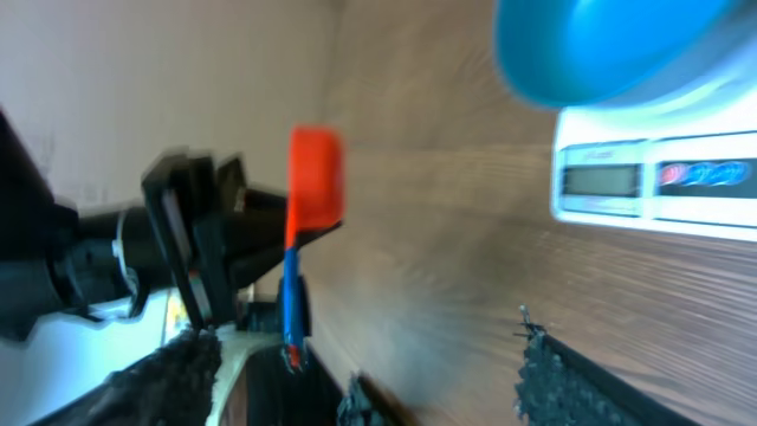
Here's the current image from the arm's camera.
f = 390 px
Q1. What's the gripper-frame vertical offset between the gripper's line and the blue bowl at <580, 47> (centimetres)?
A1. Offset is 6.4 cm up.

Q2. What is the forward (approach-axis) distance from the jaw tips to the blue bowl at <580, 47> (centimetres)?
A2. Approx. 25.0 cm.

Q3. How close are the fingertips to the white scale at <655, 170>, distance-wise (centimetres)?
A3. I estimate 25.8 cm.

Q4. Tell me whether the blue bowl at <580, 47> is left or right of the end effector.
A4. Hmm, right.

